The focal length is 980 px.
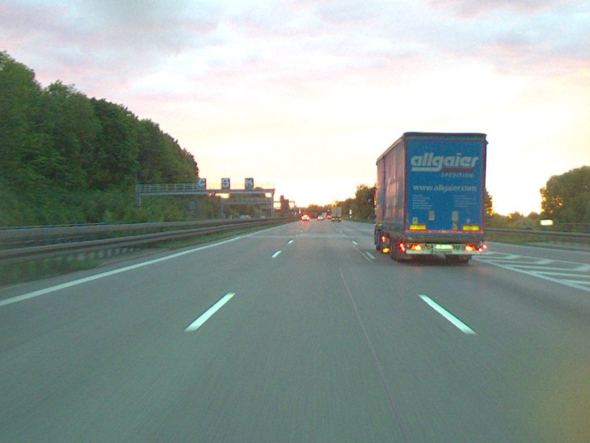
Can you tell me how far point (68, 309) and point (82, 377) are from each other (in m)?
6.85

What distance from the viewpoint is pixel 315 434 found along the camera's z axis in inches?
271

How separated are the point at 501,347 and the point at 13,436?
6.22m

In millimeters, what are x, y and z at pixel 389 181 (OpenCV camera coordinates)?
(3624, -1470, 37482)

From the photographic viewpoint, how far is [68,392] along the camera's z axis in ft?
27.7

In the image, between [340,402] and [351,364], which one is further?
[351,364]

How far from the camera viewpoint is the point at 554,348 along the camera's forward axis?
1127 centimetres

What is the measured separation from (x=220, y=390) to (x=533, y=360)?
3599 mm

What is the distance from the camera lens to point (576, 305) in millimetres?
16712

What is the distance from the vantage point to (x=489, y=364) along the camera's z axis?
10.1m

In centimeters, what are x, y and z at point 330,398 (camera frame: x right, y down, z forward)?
(30, 141, 825)

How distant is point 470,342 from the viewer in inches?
463

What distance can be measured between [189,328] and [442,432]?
6.85 meters

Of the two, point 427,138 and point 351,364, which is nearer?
point 351,364

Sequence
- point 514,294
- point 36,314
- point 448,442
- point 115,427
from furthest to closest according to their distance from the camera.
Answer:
point 514,294 → point 36,314 → point 115,427 → point 448,442

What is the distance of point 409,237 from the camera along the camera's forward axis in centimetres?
2958

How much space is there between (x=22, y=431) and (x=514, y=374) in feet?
15.7

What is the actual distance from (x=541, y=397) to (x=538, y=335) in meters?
4.40

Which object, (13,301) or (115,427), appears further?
(13,301)

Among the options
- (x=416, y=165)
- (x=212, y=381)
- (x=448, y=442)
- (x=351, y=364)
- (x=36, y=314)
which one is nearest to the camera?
(x=448, y=442)

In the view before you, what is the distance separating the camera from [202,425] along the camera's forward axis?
7.14m

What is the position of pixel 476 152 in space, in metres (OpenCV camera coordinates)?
(5.48, -2.01, 29.48)

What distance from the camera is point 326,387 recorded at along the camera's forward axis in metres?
8.77
